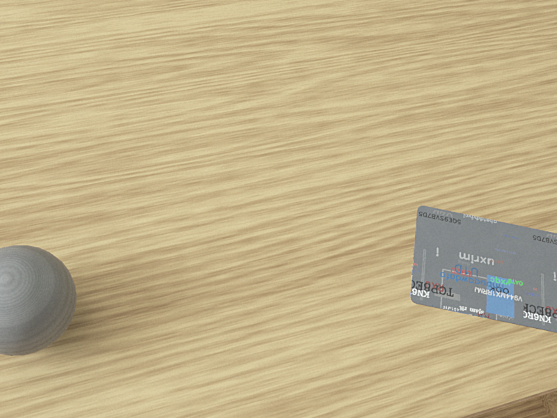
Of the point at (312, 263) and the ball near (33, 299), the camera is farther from the point at (312, 263).
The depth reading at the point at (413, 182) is 34.3 cm.
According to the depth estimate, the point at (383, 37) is 39.0 cm from the camera.
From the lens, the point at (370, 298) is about 30.9 cm away.
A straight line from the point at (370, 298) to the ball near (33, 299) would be 14.9 cm long.
